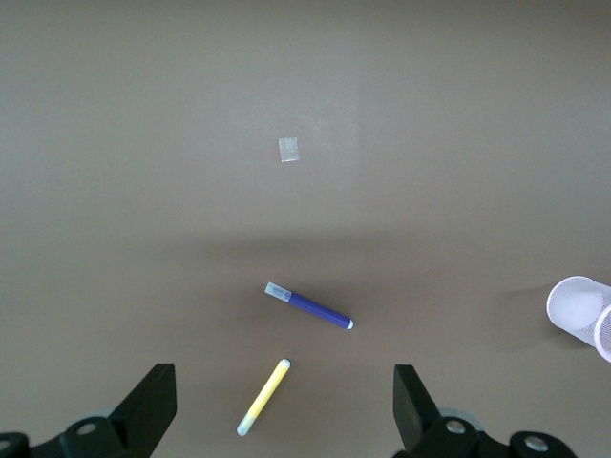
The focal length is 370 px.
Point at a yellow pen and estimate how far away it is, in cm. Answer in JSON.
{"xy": [263, 396], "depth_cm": 52.6}
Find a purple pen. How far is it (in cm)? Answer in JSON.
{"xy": [308, 306], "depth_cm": 51.2}
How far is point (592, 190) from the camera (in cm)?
50.3
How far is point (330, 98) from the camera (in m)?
0.480
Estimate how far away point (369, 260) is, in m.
0.512
